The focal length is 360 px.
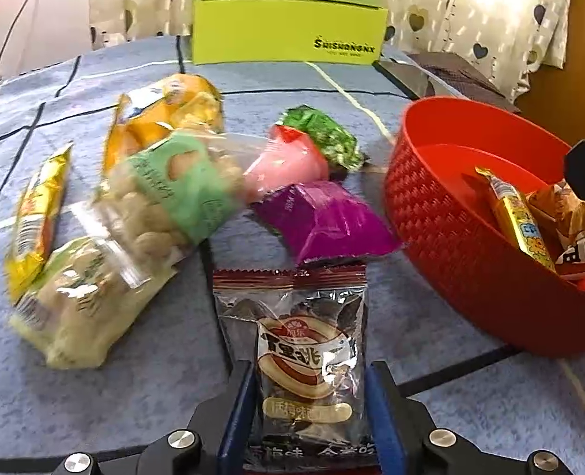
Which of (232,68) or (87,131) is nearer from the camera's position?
(87,131)

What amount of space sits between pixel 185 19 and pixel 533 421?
824mm

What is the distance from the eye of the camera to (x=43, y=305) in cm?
12.9

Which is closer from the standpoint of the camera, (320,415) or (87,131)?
(320,415)

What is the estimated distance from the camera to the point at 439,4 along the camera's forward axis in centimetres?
71.5

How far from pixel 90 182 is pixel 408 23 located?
88.3 cm

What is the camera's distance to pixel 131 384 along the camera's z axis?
0.417 feet

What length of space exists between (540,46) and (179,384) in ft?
3.819

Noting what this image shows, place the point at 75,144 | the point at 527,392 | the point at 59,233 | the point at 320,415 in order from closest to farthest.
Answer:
the point at 320,415
the point at 527,392
the point at 59,233
the point at 75,144

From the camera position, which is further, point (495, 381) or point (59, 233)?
point (59, 233)

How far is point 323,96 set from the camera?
0.352 m

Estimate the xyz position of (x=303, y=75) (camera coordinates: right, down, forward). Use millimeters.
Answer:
(12, -197, 399)

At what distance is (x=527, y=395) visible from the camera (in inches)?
5.26

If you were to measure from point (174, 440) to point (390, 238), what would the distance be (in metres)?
0.136

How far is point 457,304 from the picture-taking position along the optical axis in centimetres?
16.8

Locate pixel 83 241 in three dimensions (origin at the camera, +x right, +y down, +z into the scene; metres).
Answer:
(-0.107, -0.001, 0.159)

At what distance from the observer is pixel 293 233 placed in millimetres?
177

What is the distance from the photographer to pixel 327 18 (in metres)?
0.418

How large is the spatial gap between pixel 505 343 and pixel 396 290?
6.7cm

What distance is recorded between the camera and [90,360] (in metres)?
0.121

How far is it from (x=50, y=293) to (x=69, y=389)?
0.044m

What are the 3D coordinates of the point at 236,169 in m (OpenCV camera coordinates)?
(-0.028, -0.035, 0.176)

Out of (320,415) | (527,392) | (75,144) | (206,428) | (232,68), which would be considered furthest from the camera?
(232,68)
